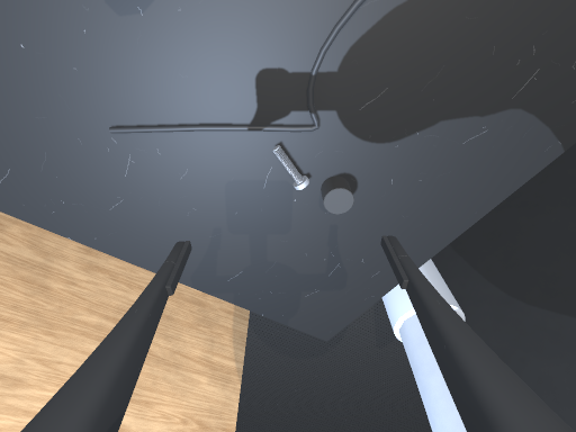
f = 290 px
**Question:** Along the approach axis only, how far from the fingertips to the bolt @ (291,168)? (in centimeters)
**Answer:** 11.7 centimeters from the fingertips.

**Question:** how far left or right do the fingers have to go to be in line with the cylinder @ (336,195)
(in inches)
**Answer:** About 1.8 inches right.

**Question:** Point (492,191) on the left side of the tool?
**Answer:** no

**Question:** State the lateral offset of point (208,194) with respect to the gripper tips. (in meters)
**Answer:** From here, 0.074 meters left.

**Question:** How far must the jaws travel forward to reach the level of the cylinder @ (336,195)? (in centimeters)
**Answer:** Roughly 10.3 centimeters.

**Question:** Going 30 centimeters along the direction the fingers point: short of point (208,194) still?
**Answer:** no

